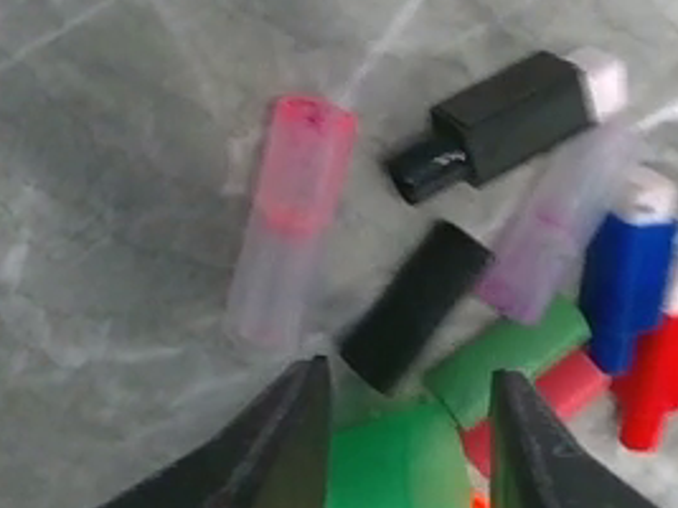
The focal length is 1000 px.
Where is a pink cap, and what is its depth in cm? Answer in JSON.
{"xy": [305, 148], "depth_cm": 14.9}
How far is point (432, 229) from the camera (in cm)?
17.3
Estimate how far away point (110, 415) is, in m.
0.161
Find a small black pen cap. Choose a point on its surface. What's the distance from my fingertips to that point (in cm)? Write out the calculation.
Where the fingertips would meet: at (411, 389), depth ≈ 14.9 cm
Small black pen cap: at (445, 262), depth ≈ 17.1 cm
Ahead = object depth - fingertip depth = 17.1 - 14.9 = 2.2 cm
Right of the fingertips ≈ 0.5 cm
Down from the fingertips ≈ -1.9 cm
Distance = sqrt(ahead^2 + right^2 + down^2) = sqrt(2.2^2 + 0.5^2 + (-1.9)^2) = 2.9 cm
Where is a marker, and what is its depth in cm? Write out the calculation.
Pixel: (542, 100)
Edges: (391, 180), (619, 61)
Apparent size = sqrt((619 - 391)^2 + (180 - 61)^2) = 257 px
True size ≈ 4.2 cm
Distance from the camera = focal length * true size / apparent size = 1000 * 4.2 / 257 = 16.3 cm
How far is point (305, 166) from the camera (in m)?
0.151
